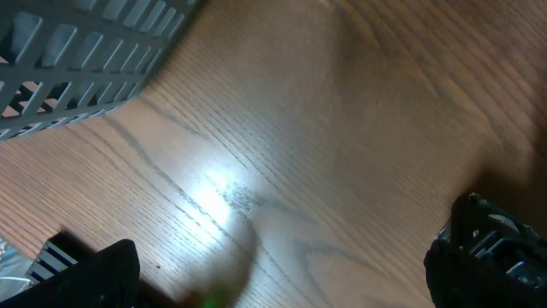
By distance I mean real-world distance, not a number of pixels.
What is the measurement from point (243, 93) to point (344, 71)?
0.106 metres

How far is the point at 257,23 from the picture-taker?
0.299 m

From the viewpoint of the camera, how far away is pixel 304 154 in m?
0.319

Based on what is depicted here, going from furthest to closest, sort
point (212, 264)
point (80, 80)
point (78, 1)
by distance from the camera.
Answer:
point (212, 264), point (80, 80), point (78, 1)

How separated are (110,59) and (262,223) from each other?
22.0cm

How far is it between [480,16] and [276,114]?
0.714 feet

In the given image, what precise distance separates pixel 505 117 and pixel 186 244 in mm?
371

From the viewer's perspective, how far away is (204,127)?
32.4cm

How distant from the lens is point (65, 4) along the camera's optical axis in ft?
0.463

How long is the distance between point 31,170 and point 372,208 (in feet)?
1.310

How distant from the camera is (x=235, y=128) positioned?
32.1cm

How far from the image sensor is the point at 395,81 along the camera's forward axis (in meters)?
0.296

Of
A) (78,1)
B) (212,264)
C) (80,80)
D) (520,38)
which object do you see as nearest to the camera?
(78,1)

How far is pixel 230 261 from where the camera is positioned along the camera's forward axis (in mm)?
352

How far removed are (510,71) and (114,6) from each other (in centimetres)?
34.3

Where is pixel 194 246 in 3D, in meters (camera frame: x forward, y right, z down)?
(0.353, -0.093, 0.109)

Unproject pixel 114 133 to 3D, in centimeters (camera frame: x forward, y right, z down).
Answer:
(33.6, -17.9, -2.3)

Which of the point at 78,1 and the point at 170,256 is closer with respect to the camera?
the point at 78,1

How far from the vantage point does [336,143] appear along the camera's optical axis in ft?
1.029

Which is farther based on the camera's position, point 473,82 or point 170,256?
point 170,256

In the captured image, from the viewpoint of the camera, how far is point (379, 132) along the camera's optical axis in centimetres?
30.7

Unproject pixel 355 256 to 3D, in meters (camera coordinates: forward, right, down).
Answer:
(0.335, 0.094, 0.116)

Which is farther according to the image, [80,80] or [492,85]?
[492,85]
